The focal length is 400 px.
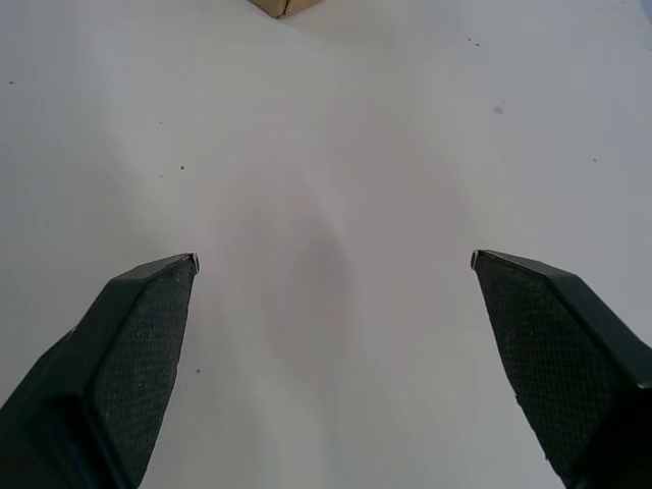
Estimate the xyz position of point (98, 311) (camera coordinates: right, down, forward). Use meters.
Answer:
(-0.037, 0.011, 0.067)

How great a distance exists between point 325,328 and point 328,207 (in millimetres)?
50

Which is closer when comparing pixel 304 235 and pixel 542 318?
pixel 542 318

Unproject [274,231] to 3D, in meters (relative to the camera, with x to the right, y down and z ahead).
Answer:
(-0.017, -0.005, 0.150)

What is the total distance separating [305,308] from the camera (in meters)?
0.14

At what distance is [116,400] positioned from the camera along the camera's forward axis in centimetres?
6.2

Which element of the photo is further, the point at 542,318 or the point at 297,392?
the point at 297,392

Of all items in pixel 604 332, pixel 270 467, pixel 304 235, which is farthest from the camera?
pixel 304 235

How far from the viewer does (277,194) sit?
0.16 metres

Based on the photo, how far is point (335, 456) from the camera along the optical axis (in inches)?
4.65

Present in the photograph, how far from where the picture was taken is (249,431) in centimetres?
11.4

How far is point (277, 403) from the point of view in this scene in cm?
12.1

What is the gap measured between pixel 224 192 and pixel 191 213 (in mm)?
16

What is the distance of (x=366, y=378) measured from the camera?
131 mm

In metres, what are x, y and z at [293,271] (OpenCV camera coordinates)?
(-0.009, 0.010, 0.144)

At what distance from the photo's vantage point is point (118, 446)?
0.06 metres

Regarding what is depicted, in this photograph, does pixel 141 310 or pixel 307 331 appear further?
pixel 307 331

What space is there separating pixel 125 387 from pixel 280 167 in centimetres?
11.6

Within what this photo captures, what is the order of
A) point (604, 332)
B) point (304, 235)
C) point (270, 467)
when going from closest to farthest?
point (604, 332), point (270, 467), point (304, 235)

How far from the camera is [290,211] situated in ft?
0.51

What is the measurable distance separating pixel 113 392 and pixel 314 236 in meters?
0.10

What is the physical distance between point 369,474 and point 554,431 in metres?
0.06

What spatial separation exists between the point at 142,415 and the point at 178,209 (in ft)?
0.28
